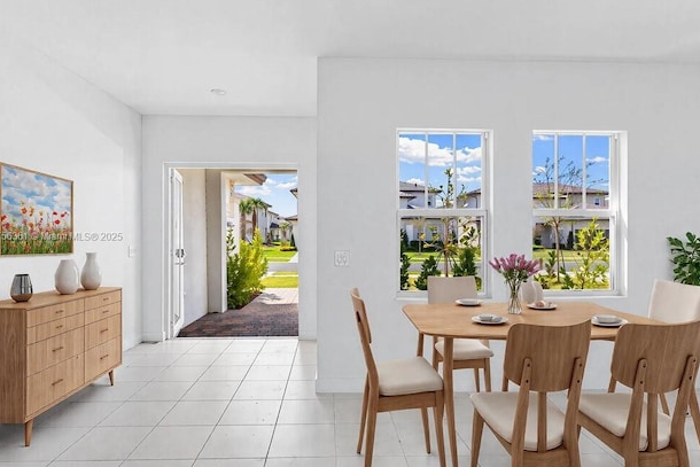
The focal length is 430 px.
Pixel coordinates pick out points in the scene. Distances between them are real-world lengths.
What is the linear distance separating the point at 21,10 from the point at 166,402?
288 centimetres

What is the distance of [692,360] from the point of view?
5.90 feet

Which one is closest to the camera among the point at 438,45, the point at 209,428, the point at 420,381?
the point at 420,381

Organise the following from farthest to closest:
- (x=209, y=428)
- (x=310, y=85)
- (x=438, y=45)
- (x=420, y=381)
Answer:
(x=310, y=85) > (x=438, y=45) > (x=209, y=428) > (x=420, y=381)

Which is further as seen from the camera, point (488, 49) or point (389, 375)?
point (488, 49)

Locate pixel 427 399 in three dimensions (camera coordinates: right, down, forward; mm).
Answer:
(400, 862, 2230)

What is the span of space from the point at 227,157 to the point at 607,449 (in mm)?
4537

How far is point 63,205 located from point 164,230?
1543mm

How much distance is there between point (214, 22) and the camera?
298 cm

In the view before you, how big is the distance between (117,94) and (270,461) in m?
3.88

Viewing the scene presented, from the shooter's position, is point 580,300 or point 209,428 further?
point 580,300

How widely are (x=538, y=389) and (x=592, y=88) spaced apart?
3.03 metres

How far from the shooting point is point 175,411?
312cm

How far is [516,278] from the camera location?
2614 millimetres

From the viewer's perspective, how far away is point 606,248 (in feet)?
12.8

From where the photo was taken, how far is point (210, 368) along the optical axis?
4101 mm

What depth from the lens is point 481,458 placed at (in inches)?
96.7

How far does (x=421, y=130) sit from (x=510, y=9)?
112 centimetres

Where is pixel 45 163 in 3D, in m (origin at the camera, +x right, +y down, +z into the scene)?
(-2.44, -0.56, 3.41)

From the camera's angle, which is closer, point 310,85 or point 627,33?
point 627,33

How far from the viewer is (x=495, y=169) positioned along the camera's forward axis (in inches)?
145

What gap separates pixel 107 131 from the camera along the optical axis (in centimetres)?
436

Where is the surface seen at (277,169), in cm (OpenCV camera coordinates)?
(-90, -79, 527)
